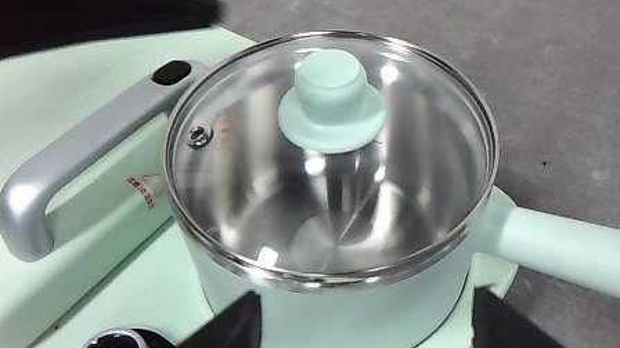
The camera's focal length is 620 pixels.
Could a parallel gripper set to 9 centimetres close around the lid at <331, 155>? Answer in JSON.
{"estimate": false}

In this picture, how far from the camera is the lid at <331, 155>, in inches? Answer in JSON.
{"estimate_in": 11}

